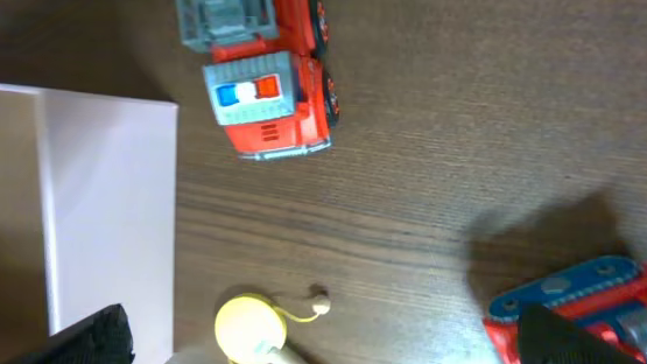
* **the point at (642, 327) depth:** 174 mm
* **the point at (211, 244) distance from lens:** 260 mm
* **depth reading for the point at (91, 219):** 180 mm
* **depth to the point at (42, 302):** 284 mm
